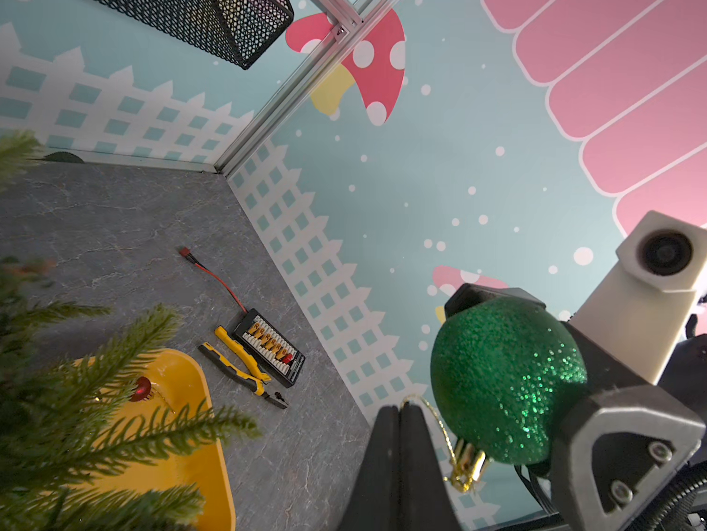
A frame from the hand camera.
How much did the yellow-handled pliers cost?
Can't tell from the photo.
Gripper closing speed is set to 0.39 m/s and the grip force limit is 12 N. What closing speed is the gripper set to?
The gripper closing speed is set to 0.39 m/s.
Work out how far the spot at <683, 18> is from the camera's viewpoint.
Approximately 39.4 centimetres
Tell me how far into the scene the spot at <403, 135> sits, measured from the camera.
Approximately 60.9 centimetres
Checking: how far is the spot at <110, 190> from my camera right now?
Approximately 55.6 centimetres
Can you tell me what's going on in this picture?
A robot gripper holds a glittery green ornament near an artificial tree, with a yellow bin, pliers and a small black board on a grey surface, and cartoon mushrooms and a picket fence on the walls behind.
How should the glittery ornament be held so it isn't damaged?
Gently, with a light, even grip.
whether the glittery green ball at <504, 379> is farther from the viewer than the spot at <240, 180>
Write 1 for yes and 0 for no.
0
